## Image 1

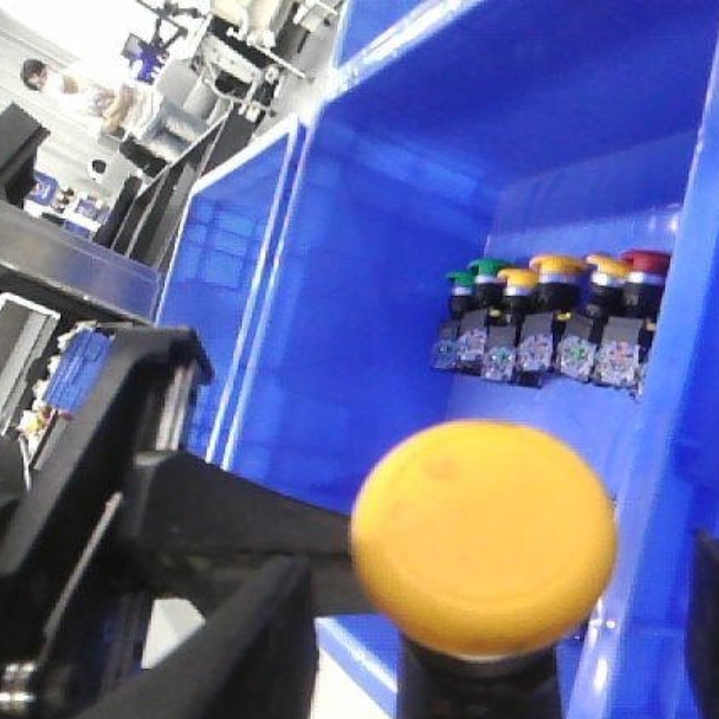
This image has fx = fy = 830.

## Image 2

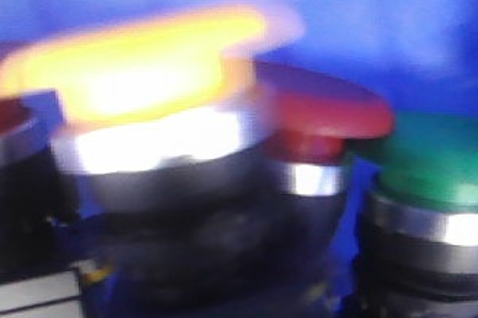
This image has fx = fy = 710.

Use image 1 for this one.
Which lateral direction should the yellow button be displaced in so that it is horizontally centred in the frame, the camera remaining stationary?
Left

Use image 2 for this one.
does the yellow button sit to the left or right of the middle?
Left

